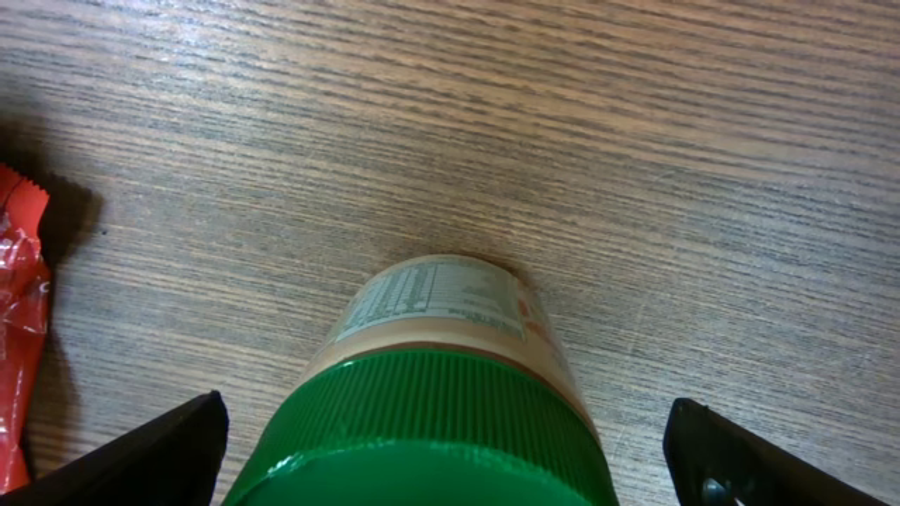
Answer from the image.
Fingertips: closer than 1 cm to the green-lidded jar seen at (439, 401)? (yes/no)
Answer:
No
